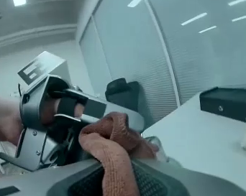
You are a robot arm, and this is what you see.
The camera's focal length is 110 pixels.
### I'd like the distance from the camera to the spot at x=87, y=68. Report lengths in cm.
Approximately 255.4 centimetres.

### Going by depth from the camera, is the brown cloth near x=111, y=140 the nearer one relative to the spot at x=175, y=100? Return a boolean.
True

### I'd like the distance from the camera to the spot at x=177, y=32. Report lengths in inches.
Approximately 30.7 inches.

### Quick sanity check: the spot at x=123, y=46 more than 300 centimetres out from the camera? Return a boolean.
False

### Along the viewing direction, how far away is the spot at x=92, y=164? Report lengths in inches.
Approximately 3.1 inches.

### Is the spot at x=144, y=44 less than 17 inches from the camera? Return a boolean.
False

